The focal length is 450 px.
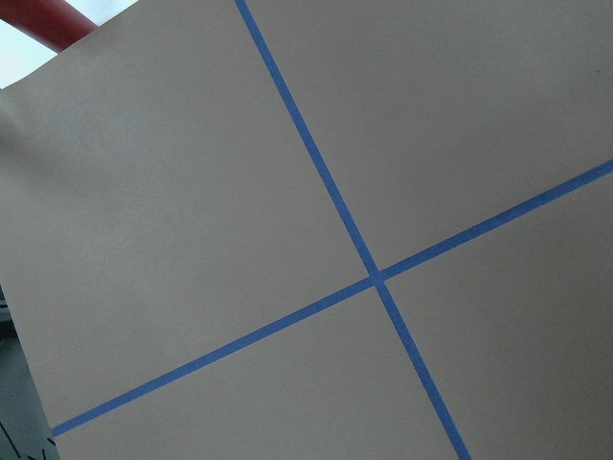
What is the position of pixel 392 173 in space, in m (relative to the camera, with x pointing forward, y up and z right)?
(0.430, 0.057, 0.082)

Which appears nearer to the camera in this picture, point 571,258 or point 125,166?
point 571,258

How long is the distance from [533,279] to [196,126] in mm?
366

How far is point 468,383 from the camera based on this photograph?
39.9cm

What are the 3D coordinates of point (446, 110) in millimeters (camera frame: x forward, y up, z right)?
(423, 116, 133)

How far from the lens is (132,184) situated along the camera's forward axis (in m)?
0.49

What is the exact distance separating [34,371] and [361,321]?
1.229ft

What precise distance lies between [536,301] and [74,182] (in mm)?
498

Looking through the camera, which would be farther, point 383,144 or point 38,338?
point 38,338

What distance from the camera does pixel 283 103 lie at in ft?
1.51

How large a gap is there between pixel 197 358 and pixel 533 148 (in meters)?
0.38

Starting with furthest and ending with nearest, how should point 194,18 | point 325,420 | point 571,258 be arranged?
point 194,18 → point 325,420 → point 571,258

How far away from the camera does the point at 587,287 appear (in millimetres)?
384

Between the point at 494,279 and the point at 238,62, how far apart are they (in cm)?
33.7

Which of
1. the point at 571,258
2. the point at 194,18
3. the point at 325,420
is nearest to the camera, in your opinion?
the point at 571,258

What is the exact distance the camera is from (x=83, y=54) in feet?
1.71

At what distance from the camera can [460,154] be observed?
0.42m

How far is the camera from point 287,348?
43.9 cm

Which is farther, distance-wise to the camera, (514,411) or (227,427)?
(227,427)

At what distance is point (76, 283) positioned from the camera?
19.62 inches

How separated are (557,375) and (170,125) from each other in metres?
0.45

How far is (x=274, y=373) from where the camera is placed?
17.33 inches

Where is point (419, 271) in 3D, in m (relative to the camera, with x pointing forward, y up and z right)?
(0.417, -0.036, 0.105)
